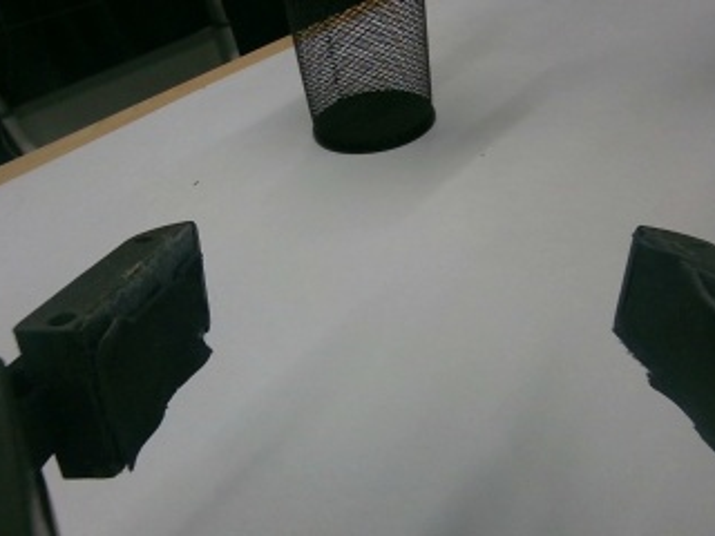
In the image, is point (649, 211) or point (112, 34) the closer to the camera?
point (649, 211)

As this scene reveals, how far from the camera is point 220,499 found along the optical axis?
154mm

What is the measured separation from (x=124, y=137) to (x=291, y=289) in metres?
0.258

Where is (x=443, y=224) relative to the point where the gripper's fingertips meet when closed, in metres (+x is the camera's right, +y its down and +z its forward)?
(0.028, -0.023, 0.127)

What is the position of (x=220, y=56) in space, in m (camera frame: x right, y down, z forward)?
(-0.507, -0.783, 1.814)

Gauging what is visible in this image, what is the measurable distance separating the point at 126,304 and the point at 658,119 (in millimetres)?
310

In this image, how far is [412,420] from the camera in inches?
6.39

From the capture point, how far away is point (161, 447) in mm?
172

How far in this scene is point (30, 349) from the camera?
0.214ft

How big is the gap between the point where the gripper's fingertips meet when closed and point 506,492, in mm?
75

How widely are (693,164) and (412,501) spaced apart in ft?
0.726

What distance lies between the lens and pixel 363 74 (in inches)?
11.26

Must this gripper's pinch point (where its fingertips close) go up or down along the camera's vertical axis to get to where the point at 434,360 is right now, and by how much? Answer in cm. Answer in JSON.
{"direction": "down", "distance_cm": 3.2}

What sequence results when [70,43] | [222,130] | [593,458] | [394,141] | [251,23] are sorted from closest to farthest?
1. [593,458]
2. [394,141]
3. [222,130]
4. [70,43]
5. [251,23]

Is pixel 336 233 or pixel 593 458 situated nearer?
pixel 593 458

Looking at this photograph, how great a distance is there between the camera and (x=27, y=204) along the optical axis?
33.1 centimetres

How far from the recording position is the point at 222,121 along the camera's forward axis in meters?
0.382

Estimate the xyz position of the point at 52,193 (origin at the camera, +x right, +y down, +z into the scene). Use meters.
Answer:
(-0.208, -0.051, 0.338)

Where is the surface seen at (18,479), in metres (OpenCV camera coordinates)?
(-0.033, 0.021, 0.048)

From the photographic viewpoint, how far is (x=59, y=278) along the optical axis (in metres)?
0.260

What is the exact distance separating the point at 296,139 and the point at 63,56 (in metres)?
1.561

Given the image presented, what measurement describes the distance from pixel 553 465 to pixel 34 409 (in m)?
0.134

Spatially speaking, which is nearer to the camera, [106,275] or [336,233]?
[106,275]

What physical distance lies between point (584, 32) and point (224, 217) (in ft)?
1.107

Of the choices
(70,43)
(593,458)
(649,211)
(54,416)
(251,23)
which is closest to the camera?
(54,416)

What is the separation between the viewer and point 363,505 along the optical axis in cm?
14.4

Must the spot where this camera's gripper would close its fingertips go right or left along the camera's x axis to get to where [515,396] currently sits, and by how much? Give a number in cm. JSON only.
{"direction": "right", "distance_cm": 3.9}
